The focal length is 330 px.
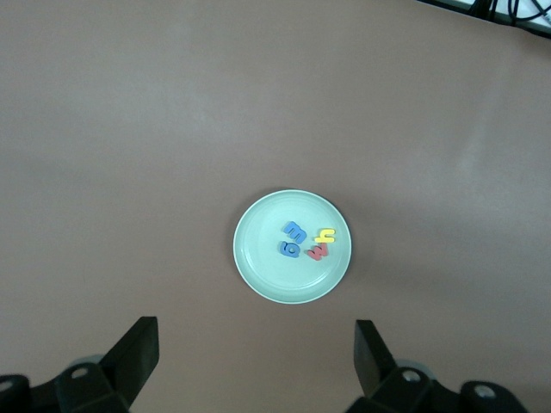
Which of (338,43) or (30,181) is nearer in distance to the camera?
(338,43)

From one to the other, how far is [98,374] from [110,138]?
54.5 centimetres

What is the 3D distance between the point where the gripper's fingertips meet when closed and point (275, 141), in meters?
0.437

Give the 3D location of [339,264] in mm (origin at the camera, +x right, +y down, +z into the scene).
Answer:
(107, 94, 579)

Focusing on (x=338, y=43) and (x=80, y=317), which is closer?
(x=338, y=43)

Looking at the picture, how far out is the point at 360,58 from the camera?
542 millimetres

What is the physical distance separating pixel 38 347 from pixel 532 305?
92.2 cm

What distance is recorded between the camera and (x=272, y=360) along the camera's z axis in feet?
2.050

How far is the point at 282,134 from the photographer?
1.844 ft

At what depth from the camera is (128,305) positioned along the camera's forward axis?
61.2cm

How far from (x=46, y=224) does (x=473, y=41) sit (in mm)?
790

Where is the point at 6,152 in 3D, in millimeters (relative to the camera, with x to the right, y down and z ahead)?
(-469, -99, 571)

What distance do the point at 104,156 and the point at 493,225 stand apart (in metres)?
0.687

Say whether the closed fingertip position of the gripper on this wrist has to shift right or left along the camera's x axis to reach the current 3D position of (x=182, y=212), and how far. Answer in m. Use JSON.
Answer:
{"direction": "left", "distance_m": 0.156}

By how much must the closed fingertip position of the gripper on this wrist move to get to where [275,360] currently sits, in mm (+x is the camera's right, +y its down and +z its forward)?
(6, 220, 461)

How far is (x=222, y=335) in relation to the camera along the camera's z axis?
2.031 feet

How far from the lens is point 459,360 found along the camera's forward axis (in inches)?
24.43

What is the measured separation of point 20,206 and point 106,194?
0.516 feet

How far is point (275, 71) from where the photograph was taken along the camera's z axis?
54.7 cm

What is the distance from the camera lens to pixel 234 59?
0.545 m

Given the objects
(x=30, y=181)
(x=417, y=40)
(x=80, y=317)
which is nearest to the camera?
(x=417, y=40)

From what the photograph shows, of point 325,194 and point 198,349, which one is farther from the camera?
point 198,349

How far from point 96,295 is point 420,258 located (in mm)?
591

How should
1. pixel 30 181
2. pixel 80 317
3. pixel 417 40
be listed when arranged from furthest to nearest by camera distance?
pixel 80 317
pixel 30 181
pixel 417 40

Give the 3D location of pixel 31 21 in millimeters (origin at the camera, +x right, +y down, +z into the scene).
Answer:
(-401, -307, 539)

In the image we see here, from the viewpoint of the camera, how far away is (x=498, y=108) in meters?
0.551

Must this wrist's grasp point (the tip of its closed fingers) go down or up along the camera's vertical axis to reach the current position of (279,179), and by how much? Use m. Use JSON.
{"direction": "up", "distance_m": 0.115}
